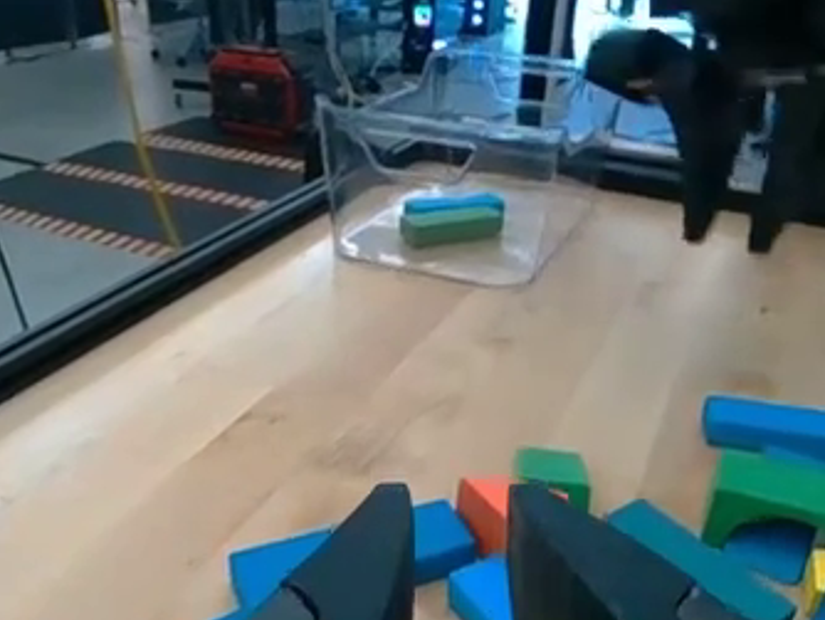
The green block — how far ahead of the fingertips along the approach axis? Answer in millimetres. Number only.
444
